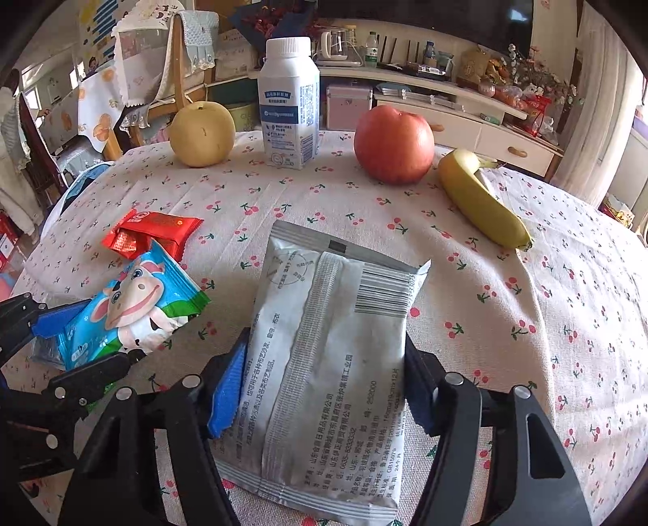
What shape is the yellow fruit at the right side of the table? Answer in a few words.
long and curved
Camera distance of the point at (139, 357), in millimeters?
It's roughly 104 millimetres from the lens.
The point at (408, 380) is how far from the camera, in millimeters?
Close to 87 millimetres.
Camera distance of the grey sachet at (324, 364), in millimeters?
It's about 94 millimetres away.
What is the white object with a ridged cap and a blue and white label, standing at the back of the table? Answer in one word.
bottle
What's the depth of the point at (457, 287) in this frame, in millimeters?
It's 143 millimetres away.
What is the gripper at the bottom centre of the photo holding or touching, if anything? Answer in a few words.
a silver-grey printed packet
